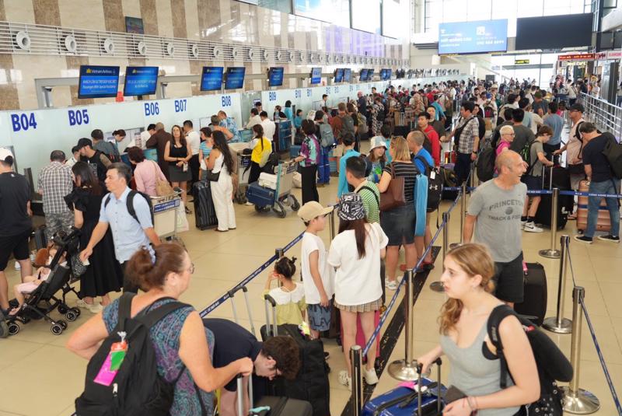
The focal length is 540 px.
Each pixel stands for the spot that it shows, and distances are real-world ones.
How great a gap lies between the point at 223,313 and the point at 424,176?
2710 mm

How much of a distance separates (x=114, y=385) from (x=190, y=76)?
11.8 meters

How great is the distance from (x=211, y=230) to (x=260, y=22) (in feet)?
47.1

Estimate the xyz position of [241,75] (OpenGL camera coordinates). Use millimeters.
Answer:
(-2063, 3918, -16109)

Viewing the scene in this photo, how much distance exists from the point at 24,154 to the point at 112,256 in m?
3.77

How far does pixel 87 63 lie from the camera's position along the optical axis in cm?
1312

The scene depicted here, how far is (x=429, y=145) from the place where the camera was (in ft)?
29.9

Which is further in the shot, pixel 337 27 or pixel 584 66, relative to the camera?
pixel 584 66

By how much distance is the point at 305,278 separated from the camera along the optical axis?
4402 millimetres

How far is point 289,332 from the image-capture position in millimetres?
3727

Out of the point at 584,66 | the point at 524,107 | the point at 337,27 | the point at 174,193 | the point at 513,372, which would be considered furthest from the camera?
the point at 584,66

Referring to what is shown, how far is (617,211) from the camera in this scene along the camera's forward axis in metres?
7.74

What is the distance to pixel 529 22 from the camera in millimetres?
31984

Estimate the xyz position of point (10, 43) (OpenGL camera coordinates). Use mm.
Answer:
(-6014, 3283, -10875)

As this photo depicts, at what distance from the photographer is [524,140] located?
333 inches

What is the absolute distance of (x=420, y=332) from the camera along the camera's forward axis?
5262 millimetres

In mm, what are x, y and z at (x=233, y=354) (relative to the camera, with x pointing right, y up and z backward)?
(-401, -761, -2814)

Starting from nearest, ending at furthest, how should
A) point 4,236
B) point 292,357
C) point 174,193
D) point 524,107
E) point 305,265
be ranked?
1. point 292,357
2. point 305,265
3. point 4,236
4. point 174,193
5. point 524,107

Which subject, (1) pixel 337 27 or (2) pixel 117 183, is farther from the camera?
(1) pixel 337 27

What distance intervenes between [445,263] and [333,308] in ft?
8.15

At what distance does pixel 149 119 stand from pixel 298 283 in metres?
8.08

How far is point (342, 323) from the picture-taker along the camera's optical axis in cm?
422

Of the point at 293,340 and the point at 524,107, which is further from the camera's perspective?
the point at 524,107
